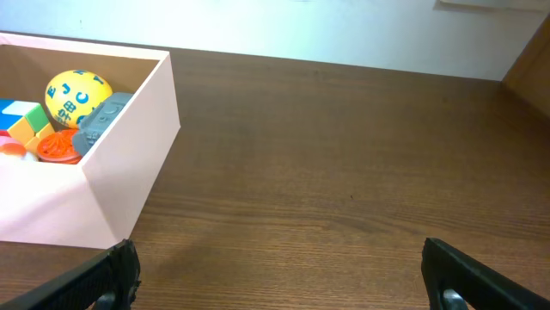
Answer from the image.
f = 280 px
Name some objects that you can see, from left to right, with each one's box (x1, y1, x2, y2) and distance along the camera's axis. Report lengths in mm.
- light pink box: [0, 33, 180, 249], 194 mm
- colorful puzzle cube: [0, 99, 54, 153], 285 mm
- orange plastic toy: [37, 129, 82, 164], 286 mm
- yellow ball: [45, 70, 113, 128], 281 mm
- gray plastic toy: [72, 92, 133, 156], 251 mm

